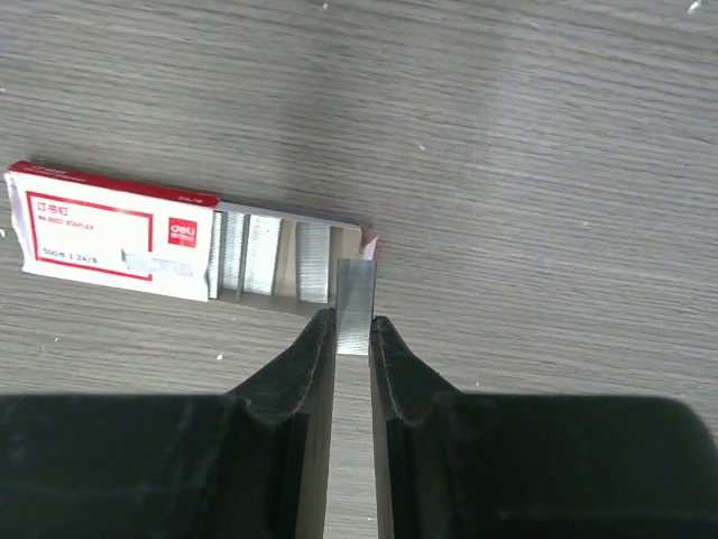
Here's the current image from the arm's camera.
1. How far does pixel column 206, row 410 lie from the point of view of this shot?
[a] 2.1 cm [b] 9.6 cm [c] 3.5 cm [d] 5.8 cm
[c]
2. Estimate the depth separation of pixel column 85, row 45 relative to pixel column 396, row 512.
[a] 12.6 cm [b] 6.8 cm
[b]
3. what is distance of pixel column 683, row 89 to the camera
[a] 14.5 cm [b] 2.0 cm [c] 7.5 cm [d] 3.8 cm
[a]
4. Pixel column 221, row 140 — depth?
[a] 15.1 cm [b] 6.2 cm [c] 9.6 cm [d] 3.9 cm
[a]
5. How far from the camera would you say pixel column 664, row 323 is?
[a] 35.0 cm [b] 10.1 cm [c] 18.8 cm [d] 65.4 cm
[c]
